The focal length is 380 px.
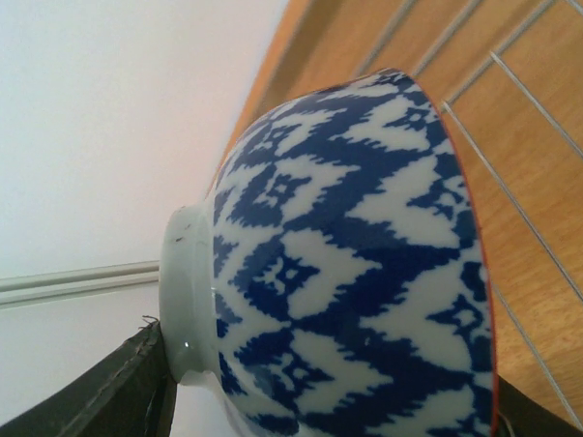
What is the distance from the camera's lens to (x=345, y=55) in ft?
0.918

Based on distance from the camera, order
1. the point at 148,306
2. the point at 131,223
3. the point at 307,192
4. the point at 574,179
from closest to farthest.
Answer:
the point at 307,192
the point at 574,179
the point at 131,223
the point at 148,306

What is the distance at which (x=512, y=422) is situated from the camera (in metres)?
0.060

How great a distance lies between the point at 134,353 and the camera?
7.7cm

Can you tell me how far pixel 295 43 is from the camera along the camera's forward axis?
0.333m

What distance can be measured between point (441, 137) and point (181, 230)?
5.9 cm

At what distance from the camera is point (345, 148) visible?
0.068 m

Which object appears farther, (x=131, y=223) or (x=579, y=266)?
(x=131, y=223)

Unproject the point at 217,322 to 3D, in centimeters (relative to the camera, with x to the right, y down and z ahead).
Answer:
(-1.5, 2.0, 7.5)

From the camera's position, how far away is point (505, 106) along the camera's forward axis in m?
0.187

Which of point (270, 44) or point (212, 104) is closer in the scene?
point (270, 44)

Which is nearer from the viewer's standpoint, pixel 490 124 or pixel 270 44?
pixel 490 124

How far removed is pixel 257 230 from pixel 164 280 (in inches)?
1.16

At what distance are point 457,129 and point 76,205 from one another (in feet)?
1.392

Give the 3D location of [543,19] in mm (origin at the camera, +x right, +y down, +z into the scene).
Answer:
(117, -92, 171)

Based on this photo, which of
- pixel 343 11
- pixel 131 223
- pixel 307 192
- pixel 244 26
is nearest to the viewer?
pixel 307 192

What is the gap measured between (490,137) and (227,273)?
0.176m

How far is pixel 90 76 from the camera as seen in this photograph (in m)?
0.329

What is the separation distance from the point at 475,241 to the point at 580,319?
6.12 inches

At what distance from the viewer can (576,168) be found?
0.164 metres

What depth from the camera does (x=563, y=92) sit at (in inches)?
6.54

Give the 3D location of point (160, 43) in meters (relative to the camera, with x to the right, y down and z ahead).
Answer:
(-0.115, -0.155, 0.330)

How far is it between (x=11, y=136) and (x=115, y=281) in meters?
0.289
